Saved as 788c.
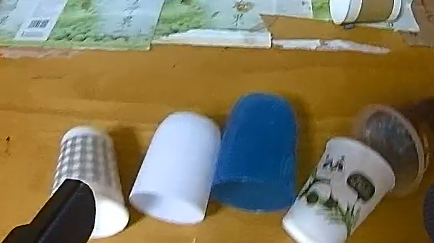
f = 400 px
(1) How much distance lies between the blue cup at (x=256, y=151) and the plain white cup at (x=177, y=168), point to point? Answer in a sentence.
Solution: The blue cup at (x=256, y=151) and the plain white cup at (x=177, y=168) are 6.8 cm apart.
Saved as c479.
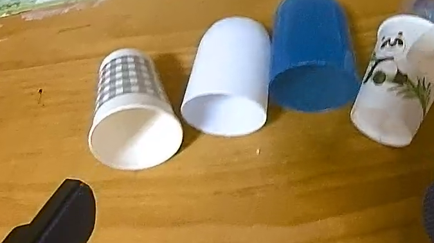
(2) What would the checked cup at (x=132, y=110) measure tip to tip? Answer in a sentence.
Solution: Measured along its longest side, the checked cup at (x=132, y=110) is about 9.8 cm.
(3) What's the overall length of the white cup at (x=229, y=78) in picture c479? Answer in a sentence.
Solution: The actual length of the white cup at (x=229, y=78) in picture c479 is close to 10.1 cm.
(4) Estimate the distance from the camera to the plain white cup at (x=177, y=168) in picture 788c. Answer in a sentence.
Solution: In camera coordinates, the plain white cup at (x=177, y=168) in picture 788c has a depth of 31.7 cm.
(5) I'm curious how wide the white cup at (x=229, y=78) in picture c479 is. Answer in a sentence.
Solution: Measured across, the white cup at (x=229, y=78) in picture c479 comes to 6.3 cm.
